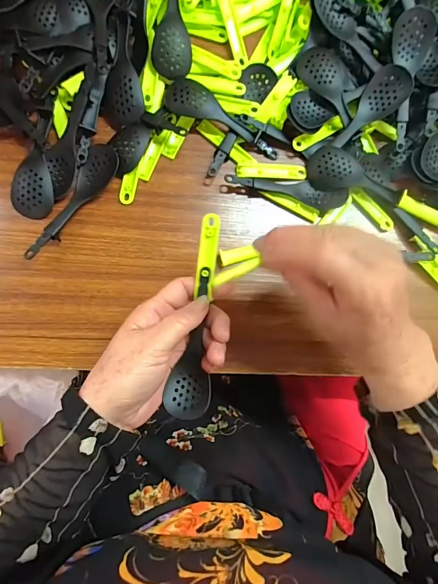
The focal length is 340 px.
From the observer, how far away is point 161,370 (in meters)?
0.256

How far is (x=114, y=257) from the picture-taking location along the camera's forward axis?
34.2 cm

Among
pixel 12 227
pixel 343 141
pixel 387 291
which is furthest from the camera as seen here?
pixel 343 141

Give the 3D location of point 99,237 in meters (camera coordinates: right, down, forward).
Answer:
(-0.120, -0.055, 0.343)

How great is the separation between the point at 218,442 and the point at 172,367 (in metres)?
0.115

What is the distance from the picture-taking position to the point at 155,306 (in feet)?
0.928

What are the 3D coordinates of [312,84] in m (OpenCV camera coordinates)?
(0.098, -0.217, 0.358)

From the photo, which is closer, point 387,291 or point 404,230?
point 387,291

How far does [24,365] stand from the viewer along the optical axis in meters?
0.324

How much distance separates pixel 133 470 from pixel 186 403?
112 mm

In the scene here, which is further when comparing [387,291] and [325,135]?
[325,135]

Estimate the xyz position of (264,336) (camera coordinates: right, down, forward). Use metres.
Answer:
(0.047, 0.046, 0.355)

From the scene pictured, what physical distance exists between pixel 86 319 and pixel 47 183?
135mm

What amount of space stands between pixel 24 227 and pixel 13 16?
198mm

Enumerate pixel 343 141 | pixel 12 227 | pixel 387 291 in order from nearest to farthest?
pixel 387 291, pixel 12 227, pixel 343 141

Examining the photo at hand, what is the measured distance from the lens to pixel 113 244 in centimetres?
34.6

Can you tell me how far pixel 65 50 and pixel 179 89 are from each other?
0.368 feet

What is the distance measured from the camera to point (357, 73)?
0.375 meters

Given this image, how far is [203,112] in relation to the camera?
347 millimetres

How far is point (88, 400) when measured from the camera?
24.7 centimetres

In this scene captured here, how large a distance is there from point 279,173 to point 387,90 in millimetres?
137

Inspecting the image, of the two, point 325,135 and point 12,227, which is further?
point 325,135

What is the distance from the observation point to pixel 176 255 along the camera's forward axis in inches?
13.71
